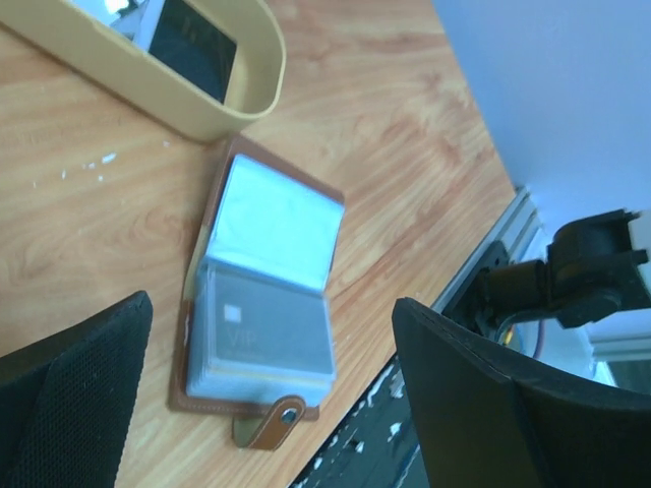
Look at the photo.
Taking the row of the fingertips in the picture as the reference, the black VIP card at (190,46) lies above it.
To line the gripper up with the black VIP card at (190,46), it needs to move 56 mm left.
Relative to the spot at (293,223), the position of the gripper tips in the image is lower.
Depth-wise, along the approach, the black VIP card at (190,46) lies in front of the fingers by 192 mm.
